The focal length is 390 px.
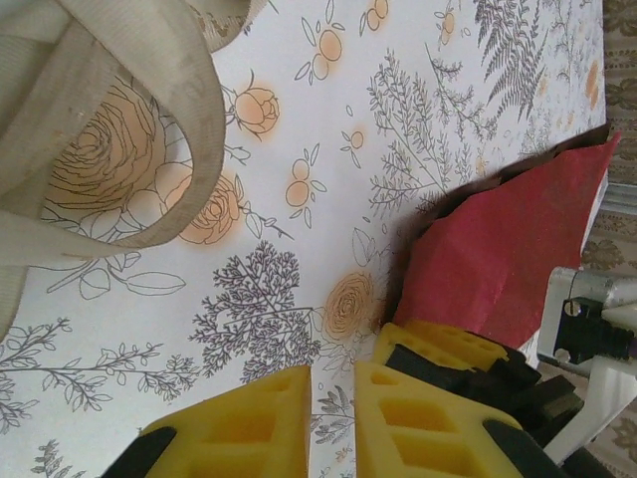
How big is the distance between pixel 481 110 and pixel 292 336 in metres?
0.200

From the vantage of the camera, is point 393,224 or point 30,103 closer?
point 30,103

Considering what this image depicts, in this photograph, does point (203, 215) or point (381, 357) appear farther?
point (381, 357)

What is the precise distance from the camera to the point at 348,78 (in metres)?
0.168

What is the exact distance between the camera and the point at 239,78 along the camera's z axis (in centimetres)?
13.1

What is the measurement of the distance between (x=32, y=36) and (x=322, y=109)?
10.0 centimetres

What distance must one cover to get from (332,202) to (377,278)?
0.065 metres

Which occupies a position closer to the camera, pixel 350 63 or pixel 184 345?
pixel 184 345

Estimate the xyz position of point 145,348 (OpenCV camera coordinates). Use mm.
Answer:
(-60, 37, 132)

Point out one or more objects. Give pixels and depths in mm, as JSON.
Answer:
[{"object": "ribbon", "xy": [204, 100], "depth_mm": 106}, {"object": "tablecloth", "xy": [328, 119], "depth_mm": 166}]

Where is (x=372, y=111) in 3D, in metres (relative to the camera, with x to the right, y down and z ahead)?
(0.024, -0.061, 0.184)

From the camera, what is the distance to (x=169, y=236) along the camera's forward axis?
11.9 centimetres

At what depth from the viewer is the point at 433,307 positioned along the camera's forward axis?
0.242 meters

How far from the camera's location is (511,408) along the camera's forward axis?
0.164 metres

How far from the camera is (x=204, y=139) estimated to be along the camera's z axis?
0.110 meters

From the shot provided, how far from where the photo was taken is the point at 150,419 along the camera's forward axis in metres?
0.141

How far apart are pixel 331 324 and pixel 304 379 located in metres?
0.125

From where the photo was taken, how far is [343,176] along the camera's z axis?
0.182m
